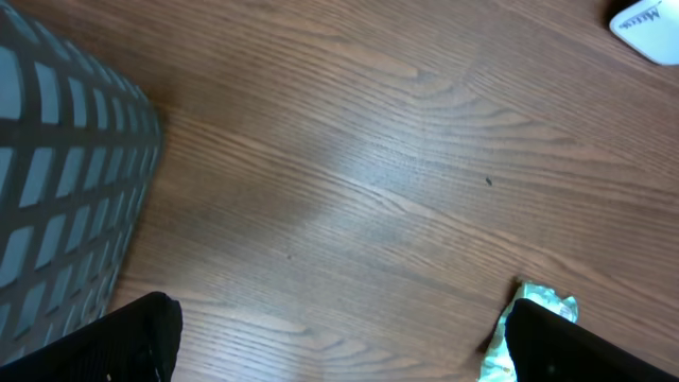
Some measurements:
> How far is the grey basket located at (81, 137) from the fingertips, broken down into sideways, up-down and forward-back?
124mm left, 24mm up and 87mm forward in the hand's frame.
